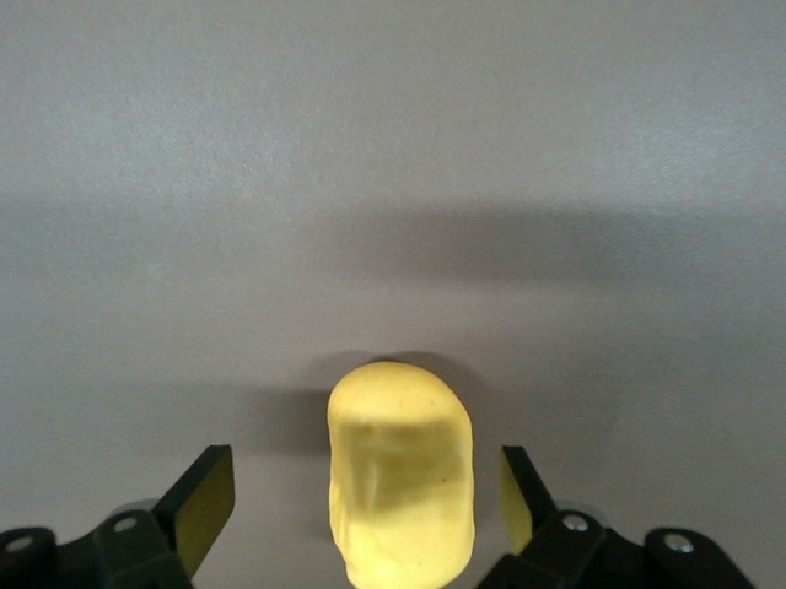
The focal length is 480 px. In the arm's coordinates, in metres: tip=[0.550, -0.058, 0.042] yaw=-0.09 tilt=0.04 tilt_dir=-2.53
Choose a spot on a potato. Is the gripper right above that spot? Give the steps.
Potato: pixel (402, 485)
Spot straight below the gripper: (366, 479)
Error right in the image: about 0.012 m
Error up in the image: about 0.002 m
Image right, in the arm's axes = (cos(yaw), sin(yaw)) = (cos(-0.09), sin(-0.09)) = (0.996, -0.090)
Image up, in the arm's axes = (-sin(yaw), cos(yaw)) = (0.090, 0.996)
Move = error right * image right + error up * image up = 0.012 * (0.996, -0.090) + 0.002 * (0.090, 0.996) = (0.012, 0.001) m
New position = tip + move = (0.550, -0.058) + (0.012, 0.001) = (0.562, -0.057) m
Distance to move = sqrt(0.012^2 + 0.001^2) = 0.012 m
Lined up (within 0.02 m)? 0.012 < 0.02, so yes
